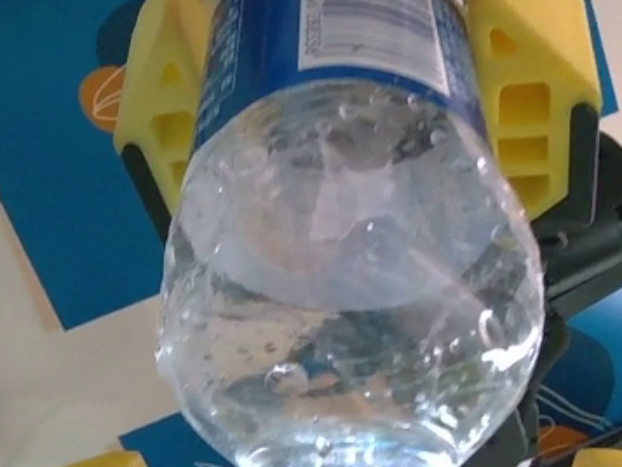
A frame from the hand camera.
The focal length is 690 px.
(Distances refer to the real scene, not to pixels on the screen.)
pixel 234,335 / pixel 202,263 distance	11 mm
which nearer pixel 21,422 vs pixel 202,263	Pixel 202,263
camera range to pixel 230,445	85 mm
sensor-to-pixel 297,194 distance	87 mm
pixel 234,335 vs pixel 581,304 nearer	Pixel 234,335
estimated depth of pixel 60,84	637 mm
